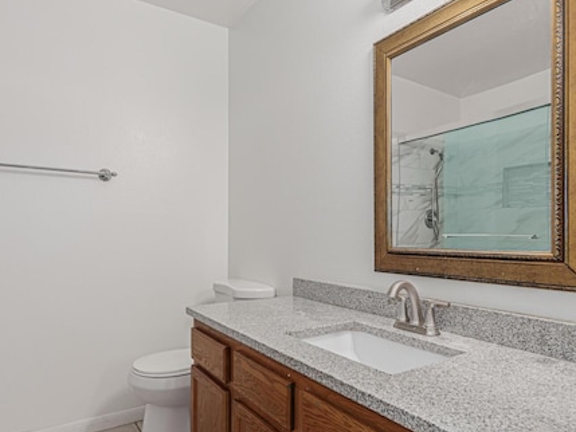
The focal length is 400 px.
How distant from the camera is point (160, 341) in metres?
2.45

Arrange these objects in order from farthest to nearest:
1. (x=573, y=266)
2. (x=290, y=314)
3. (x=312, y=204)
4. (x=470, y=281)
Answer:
(x=312, y=204)
(x=290, y=314)
(x=470, y=281)
(x=573, y=266)

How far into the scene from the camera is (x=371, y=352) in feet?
4.46

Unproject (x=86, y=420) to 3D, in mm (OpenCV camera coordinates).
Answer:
(-1133, 1152, 2192)

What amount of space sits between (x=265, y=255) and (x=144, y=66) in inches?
53.9

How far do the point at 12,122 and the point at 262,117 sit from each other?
131 cm

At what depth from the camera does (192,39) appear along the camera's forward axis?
2.64 metres

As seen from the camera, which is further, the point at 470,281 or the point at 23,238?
the point at 23,238

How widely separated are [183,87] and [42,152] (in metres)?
0.92

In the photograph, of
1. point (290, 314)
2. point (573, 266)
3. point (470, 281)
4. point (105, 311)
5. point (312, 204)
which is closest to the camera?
point (573, 266)

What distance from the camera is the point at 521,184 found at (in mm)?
1129

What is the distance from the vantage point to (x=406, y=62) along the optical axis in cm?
149

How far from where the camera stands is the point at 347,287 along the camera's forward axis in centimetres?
169

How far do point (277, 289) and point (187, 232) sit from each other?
0.77 m

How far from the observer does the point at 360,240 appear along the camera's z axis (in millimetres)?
1662

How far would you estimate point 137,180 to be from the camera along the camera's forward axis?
2411 millimetres

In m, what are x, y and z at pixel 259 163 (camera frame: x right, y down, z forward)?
(-0.17, -0.31, 2.39)

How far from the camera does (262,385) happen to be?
1185 millimetres

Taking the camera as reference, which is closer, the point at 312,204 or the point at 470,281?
the point at 470,281

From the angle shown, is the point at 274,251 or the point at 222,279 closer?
the point at 274,251

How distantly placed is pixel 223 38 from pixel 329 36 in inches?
46.6

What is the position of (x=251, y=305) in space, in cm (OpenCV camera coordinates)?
(-16, 40, 177)

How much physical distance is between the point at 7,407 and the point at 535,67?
268 centimetres
